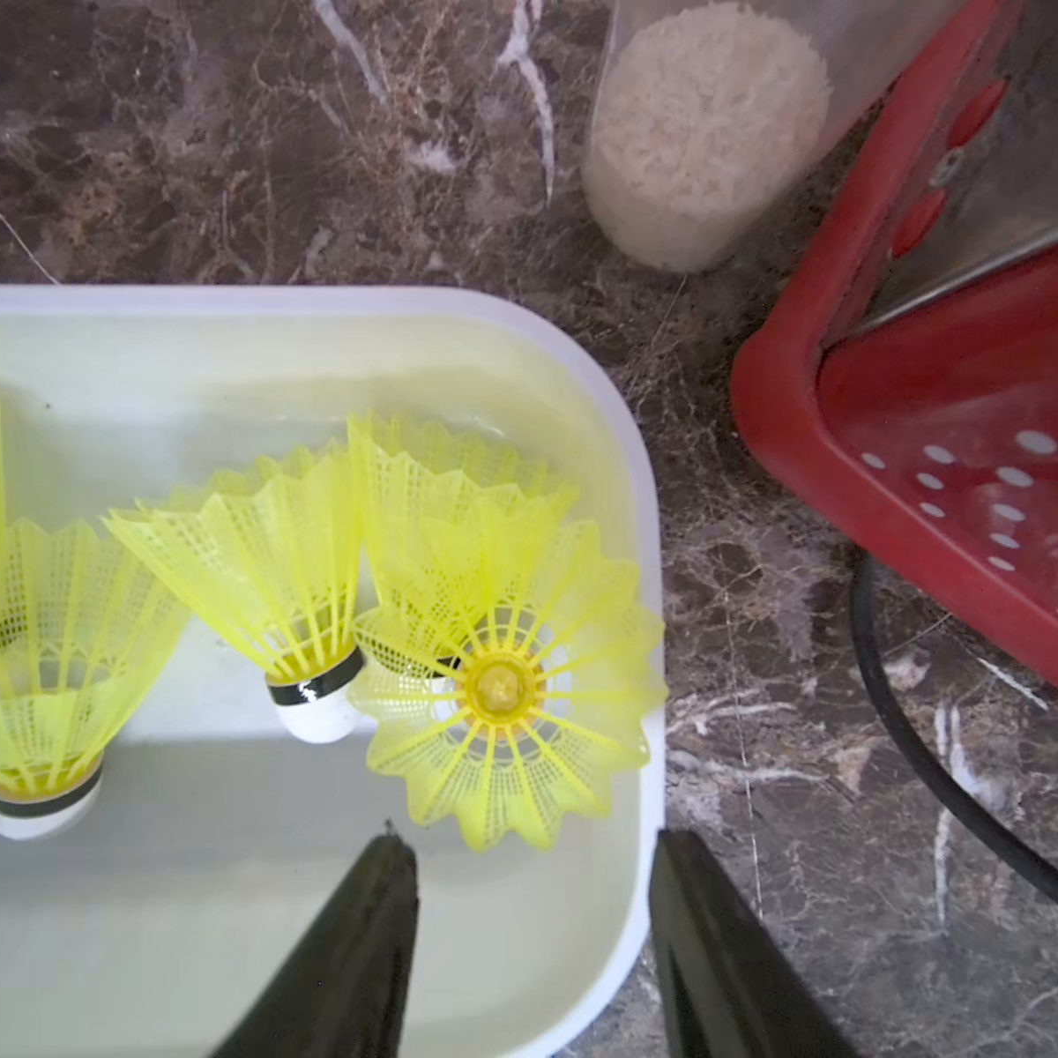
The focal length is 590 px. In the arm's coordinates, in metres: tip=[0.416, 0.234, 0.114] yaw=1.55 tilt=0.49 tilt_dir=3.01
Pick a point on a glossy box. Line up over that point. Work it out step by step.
Glossy box: pixel (146, 306)
Going straight down, the gripper lands at: (523, 733)
Error right in the picture ≈ -0.082 m
Error up in the picture ≈ 0.093 m
Picture right, in the arm's axes = (cos(yaw), sin(yaw)) = (cos(1.55), sin(1.55)) = (0.021, 1.000)
Picture up, in the arm's axes = (-sin(yaw), cos(yaw)) = (-1.000, 0.021)
Move = error right * picture right + error up * picture up = -0.082 * (0.021, 1.000) + 0.093 * (-1.000, 0.021) = (-0.095, -0.080) m
New position = tip + move = (0.416, 0.234) + (-0.095, -0.080) = (0.321, 0.154) m
Distance to move = sqrt((-0.095)^2 + (-0.080)^2) = 0.124 m
Lined up before moving (within 0.02 m)? 0.124 >= 0.02, so no
